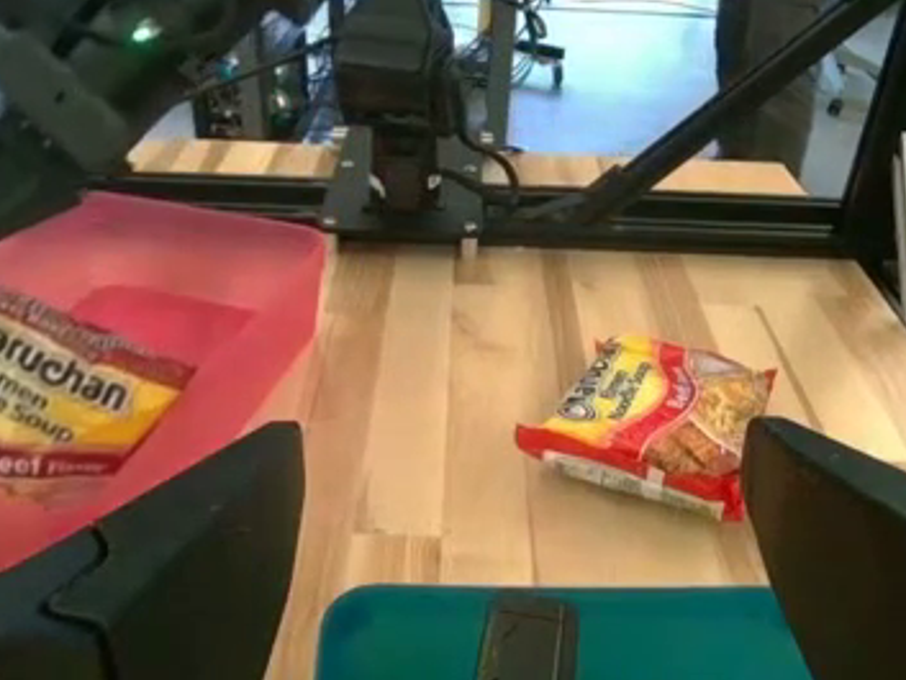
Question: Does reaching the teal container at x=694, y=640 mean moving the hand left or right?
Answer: right

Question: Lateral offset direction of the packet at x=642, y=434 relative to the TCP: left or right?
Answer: right

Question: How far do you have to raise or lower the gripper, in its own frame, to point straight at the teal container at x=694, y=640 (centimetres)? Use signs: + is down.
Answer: 16.9

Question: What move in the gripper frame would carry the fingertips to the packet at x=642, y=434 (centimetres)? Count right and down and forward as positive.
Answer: (8.0, 14.6, 27.8)

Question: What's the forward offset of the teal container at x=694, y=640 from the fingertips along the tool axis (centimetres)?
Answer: 15.7

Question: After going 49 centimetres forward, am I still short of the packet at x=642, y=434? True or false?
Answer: false

